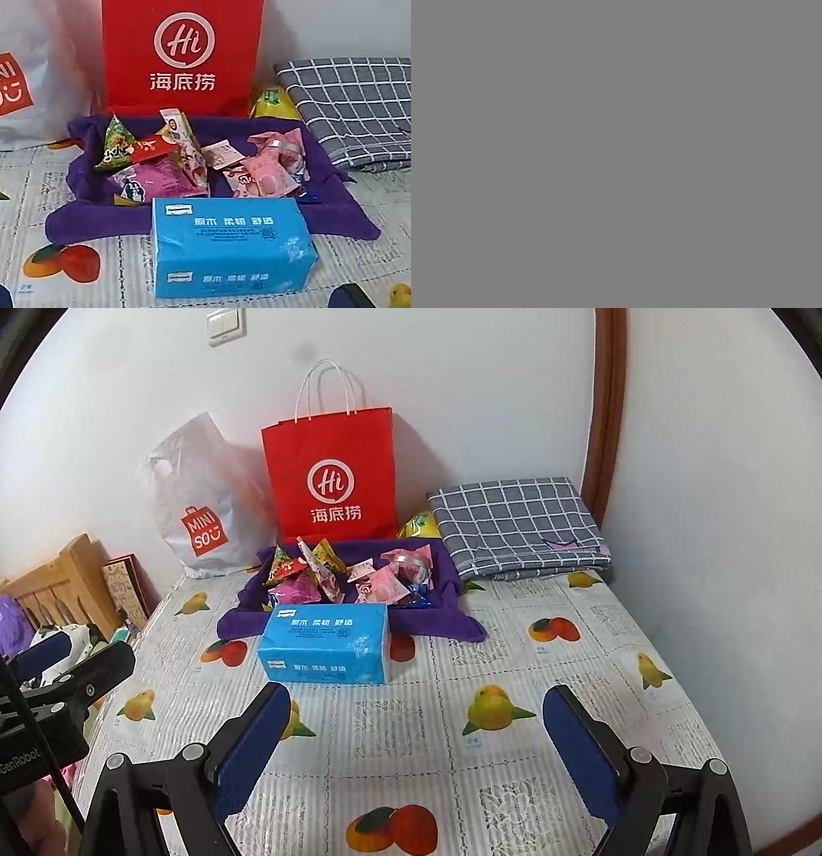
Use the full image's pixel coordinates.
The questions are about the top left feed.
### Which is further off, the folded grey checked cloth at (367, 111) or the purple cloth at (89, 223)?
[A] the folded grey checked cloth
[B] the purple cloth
A

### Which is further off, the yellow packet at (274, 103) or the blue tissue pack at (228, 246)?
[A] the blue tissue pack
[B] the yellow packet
B

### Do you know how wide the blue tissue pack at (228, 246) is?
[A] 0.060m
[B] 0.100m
B

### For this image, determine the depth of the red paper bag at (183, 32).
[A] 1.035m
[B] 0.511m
B

